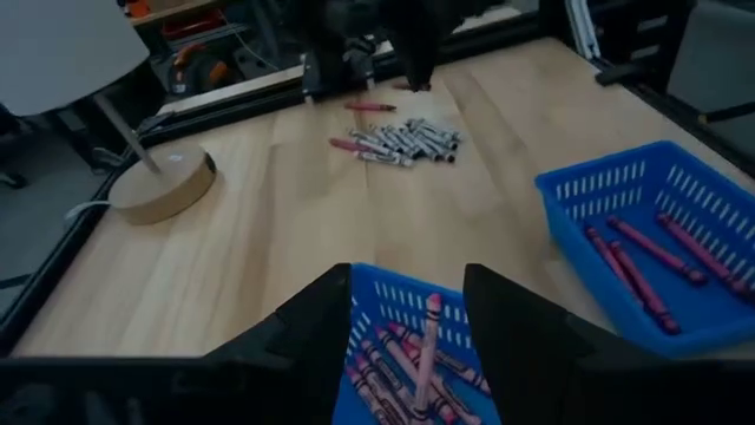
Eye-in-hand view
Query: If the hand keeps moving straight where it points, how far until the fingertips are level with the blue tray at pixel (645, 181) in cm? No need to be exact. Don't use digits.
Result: Twenty-one centimetres
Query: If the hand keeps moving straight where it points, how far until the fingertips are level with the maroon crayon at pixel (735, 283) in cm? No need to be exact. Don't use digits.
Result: Thirteen centimetres
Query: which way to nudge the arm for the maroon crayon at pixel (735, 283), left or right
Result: Right
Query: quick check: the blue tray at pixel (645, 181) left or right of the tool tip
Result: Right
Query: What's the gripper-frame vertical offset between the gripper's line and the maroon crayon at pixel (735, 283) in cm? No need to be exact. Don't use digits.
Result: Down eight centimetres
